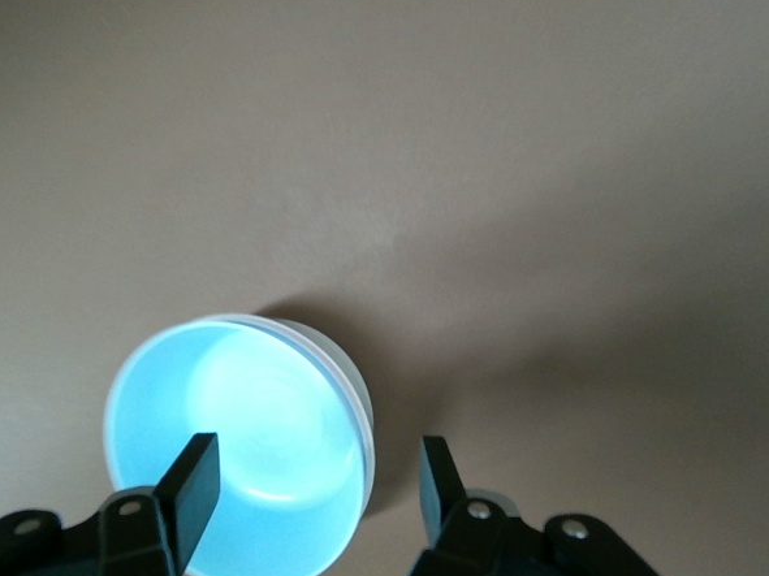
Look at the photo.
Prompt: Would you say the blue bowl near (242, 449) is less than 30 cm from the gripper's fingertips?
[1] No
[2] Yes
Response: 2

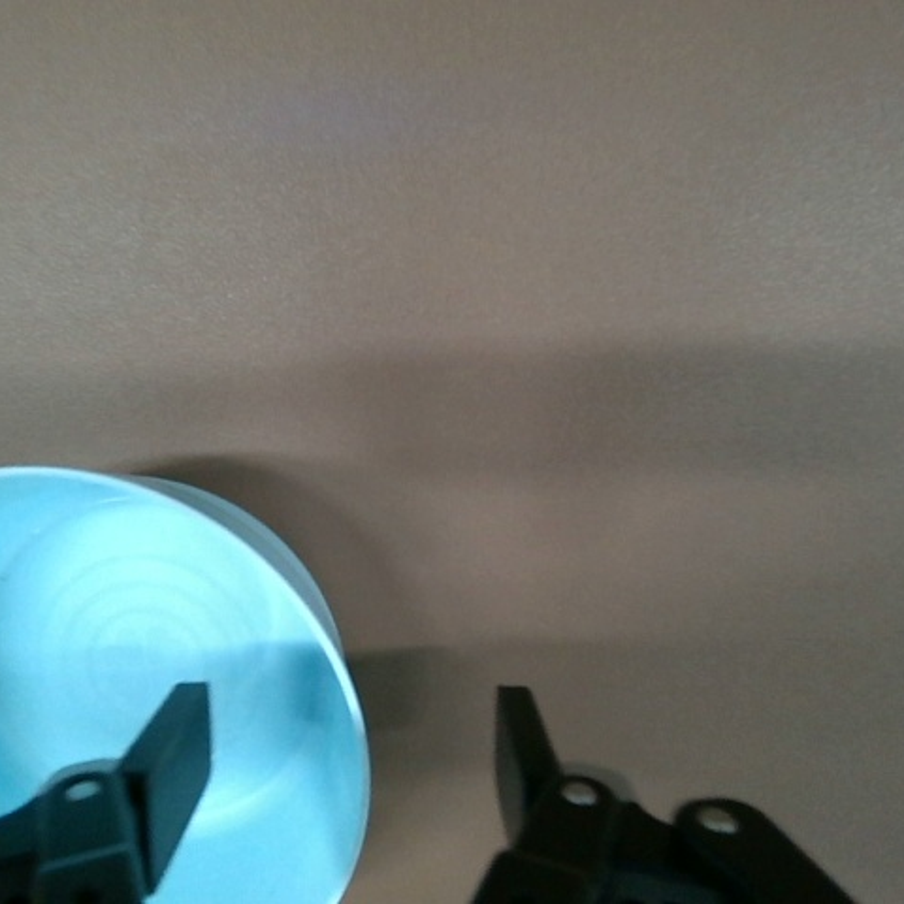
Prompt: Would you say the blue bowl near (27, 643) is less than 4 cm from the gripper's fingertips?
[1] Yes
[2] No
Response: 2

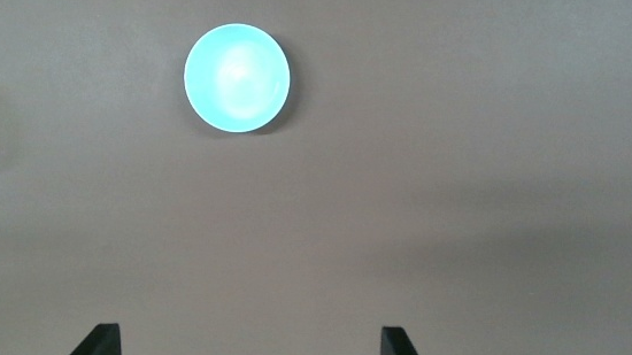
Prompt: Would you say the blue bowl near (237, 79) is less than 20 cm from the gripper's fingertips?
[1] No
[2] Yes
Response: 1

